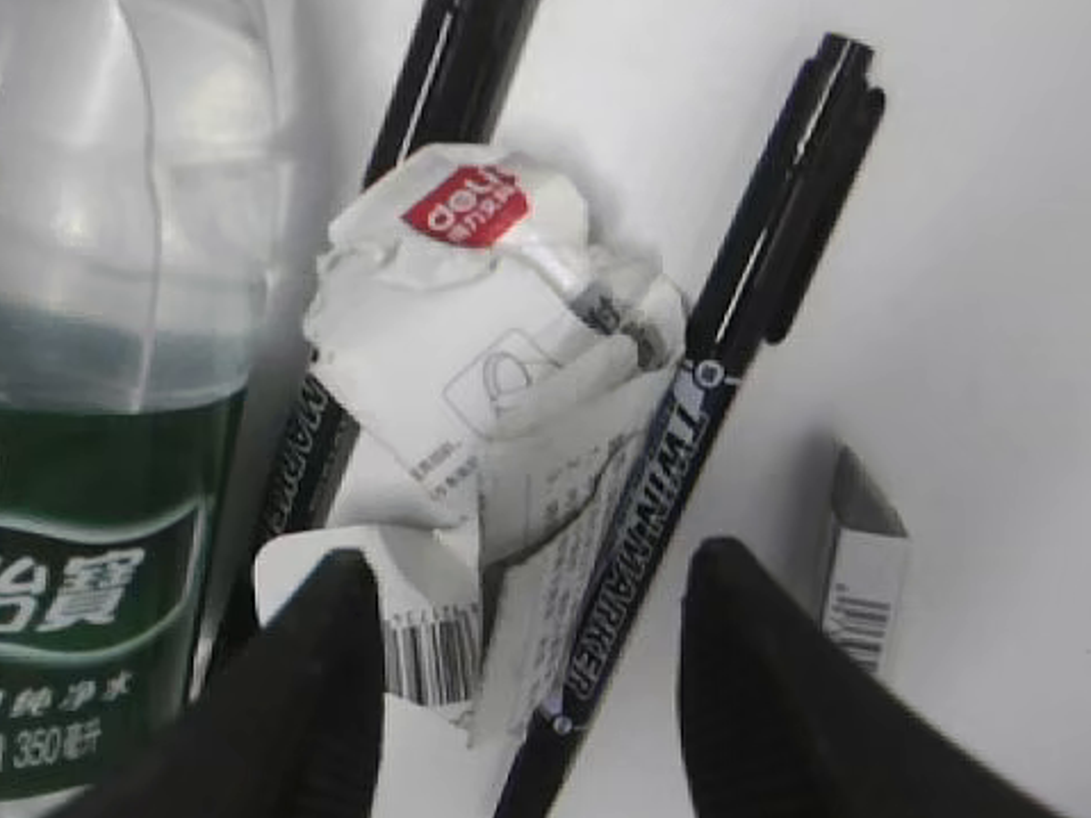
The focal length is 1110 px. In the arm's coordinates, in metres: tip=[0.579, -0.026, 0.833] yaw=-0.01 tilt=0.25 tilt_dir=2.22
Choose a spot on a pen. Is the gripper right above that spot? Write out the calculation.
Pen: at (714, 390)
Spot straight below the gripper: (556, 549)
Error right in the picture: about 0.021 m
Error up in the picture: about 0.016 m
Picture right, in the arm's axes = (cos(yaw), sin(yaw)) = (cos(-0.01), sin(-0.01)) = (1.000, -0.010)
Picture up, in the arm's axes = (-sin(yaw), cos(yaw)) = (0.010, 1.000)
Move = error right * picture right + error up * picture up = 0.021 * (1.000, -0.010) + 0.016 * (0.010, 1.000) = (0.021, 0.016) m
Goal = tip + move = (0.579, -0.026) + (0.021, 0.016) = (0.600, -0.010) m
Length of the move = sqrt(0.021^2 + 0.016^2) = 0.026 m
Lined up (within 0.02 m)? 0.026 >= 0.02, so no
